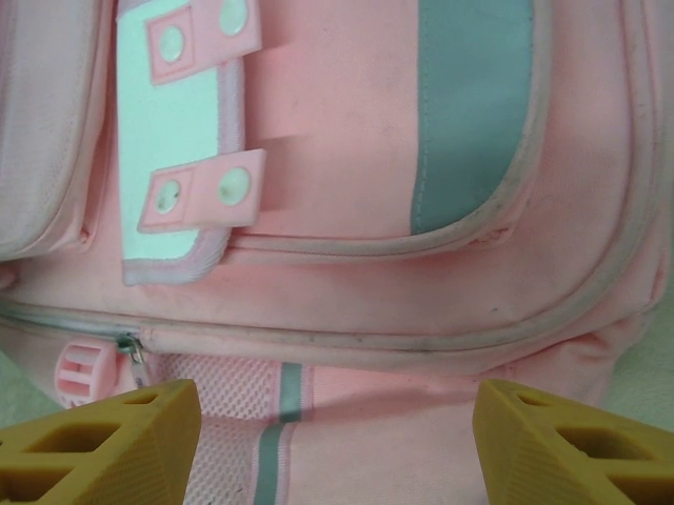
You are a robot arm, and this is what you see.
**Question:** What's the straight distance from the pink clip at (x=81, y=372) over to pixel (x=531, y=293)?
**Answer:** 20.0 cm

**Question:** how far between pixel (x=661, y=320) and pixel (x=211, y=216)
**Answer:** 15.6 cm

**Question:** Between the pink clip at (x=81, y=372) and pixel (x=211, y=216), which is further from where the shot was taken?
**Answer:** the pink clip at (x=81, y=372)

**Question:** Please report the distance between the lens and pixel (x=135, y=464).
**Answer:** 6.7 cm

**Question:** How much distance separates the camera from pixel (x=661, y=320)?
**Answer:** 14.2 cm

**Question:** Is pixel (x=515, y=229) more than 30 cm from where the picture was taken?
**Answer:** nope

**Question:** Which is nearest the camera out of pixel (x=162, y=360) and pixel (x=531, y=293)?
**Answer:** pixel (x=531, y=293)

